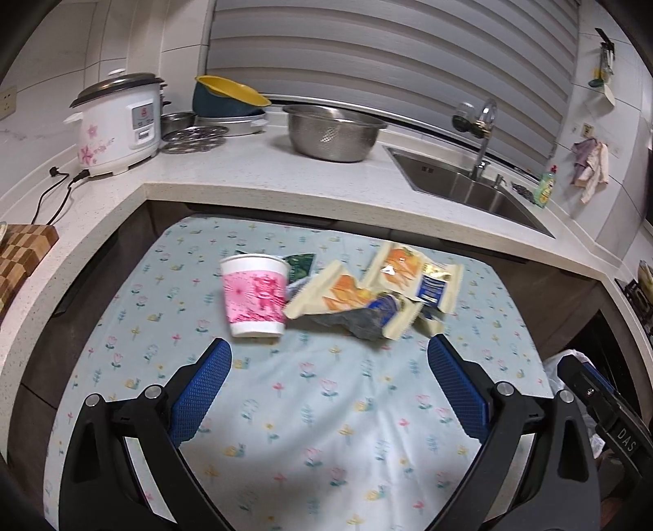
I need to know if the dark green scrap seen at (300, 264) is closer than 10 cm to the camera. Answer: no
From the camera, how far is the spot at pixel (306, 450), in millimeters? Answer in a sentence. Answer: Along the camera's viewing axis, the spot at pixel (306, 450) is 187 mm out.
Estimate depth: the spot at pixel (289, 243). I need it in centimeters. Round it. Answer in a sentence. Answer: Measured from the camera, the spot at pixel (289, 243) is 42 cm away.
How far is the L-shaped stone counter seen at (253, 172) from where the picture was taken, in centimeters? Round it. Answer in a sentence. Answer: From where the picture was taken, the L-shaped stone counter seen at (253, 172) is about 46 cm away.
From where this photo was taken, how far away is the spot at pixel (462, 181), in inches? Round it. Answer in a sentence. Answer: In this image, the depth of the spot at pixel (462, 181) is roughly 34 in.
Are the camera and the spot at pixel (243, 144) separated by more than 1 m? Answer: no
